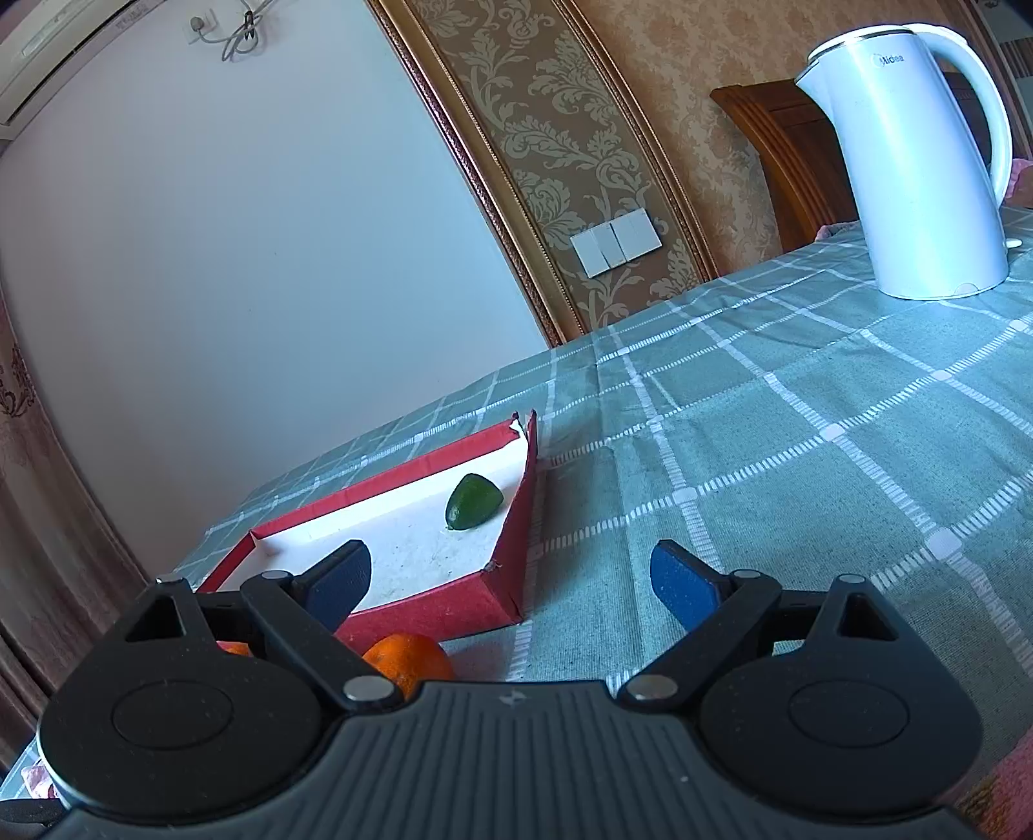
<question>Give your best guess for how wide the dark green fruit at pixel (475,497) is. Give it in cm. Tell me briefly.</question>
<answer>Probably around 2.9 centimeters.</answer>
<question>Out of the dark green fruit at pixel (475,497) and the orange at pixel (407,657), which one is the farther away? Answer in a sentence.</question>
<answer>That would be the dark green fruit.</answer>
